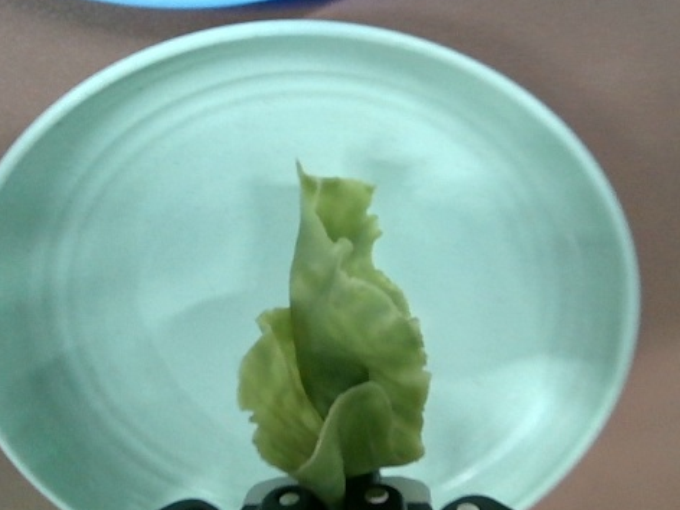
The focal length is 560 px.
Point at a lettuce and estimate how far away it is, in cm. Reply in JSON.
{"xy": [333, 376], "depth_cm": 12.7}
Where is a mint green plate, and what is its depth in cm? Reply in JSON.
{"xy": [128, 242], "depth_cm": 17.1}
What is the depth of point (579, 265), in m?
0.172
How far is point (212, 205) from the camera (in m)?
0.168
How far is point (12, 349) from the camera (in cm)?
16.9
